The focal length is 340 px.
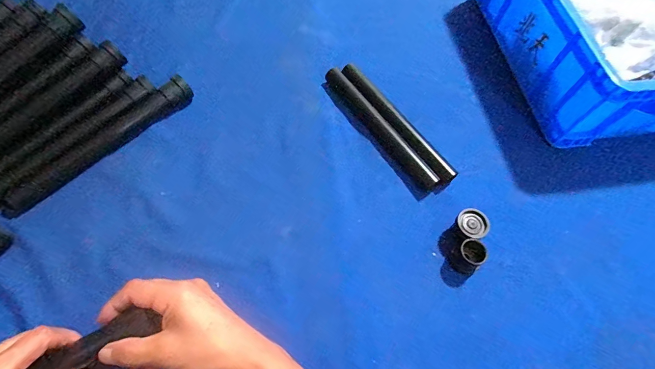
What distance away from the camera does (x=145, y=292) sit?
29.7 centimetres

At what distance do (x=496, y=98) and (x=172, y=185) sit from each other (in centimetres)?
46.2

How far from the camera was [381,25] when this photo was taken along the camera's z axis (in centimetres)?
58.4

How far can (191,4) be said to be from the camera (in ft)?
1.836

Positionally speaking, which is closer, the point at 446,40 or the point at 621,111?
the point at 621,111

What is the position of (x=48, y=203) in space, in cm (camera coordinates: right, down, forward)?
(-33.4, 2.2, 41.3)

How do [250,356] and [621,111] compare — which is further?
[621,111]

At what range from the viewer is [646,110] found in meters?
0.414

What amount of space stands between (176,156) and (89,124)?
118mm

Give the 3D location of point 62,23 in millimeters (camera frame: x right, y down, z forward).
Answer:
(-331, -201, 431)

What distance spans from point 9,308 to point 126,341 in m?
0.181

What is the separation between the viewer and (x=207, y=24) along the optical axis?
1.790 feet

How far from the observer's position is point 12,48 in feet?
1.373

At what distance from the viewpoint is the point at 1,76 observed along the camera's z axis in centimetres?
41.5

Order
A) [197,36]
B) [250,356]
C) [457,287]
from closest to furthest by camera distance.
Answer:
[250,356] → [457,287] → [197,36]

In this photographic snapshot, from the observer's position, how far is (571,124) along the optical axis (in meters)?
0.439

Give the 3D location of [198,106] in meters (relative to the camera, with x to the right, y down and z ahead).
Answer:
(-0.178, -0.108, 0.477)

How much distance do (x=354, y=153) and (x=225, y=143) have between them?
0.171 metres

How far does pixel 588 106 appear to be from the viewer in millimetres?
412

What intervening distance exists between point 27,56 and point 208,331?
410 mm

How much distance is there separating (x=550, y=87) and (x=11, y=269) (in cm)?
68.8

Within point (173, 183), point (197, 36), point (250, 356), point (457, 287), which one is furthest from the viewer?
point (197, 36)
